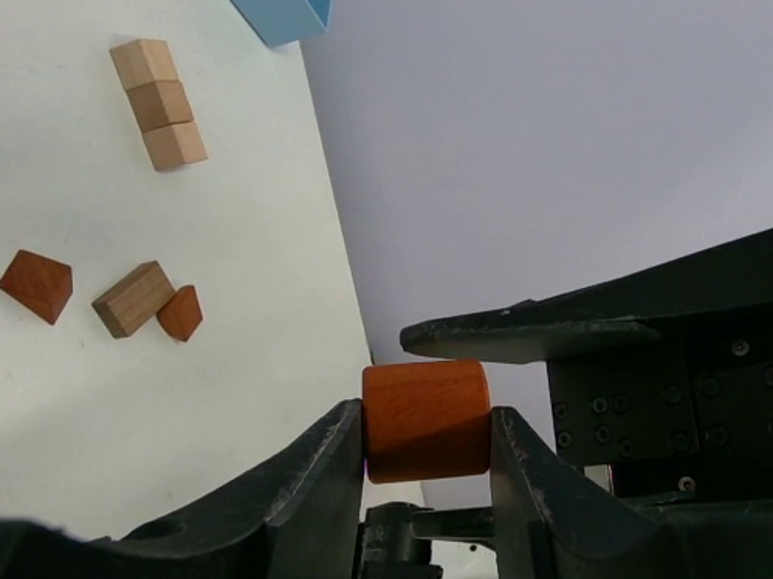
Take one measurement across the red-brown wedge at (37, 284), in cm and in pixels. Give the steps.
Physical size ≈ 3.2 cm
Edges: (24, 306), (53, 260)
Apparent size = √((53 − 24)² + (306 − 260)²) = 54 px
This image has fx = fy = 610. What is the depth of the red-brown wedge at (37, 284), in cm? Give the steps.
Depth = focal length × physical size ÷ apparent size = 610 × 3.2 ÷ 54 = 36.1 cm
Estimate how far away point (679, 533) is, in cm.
3.9
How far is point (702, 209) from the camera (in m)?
0.686
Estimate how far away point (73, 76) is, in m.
0.408
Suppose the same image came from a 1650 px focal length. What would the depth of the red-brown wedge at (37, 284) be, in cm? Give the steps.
Depth = focal length × physical size ÷ apparent size = 1650 × 3.2 ÷ 54 = 97.8 cm
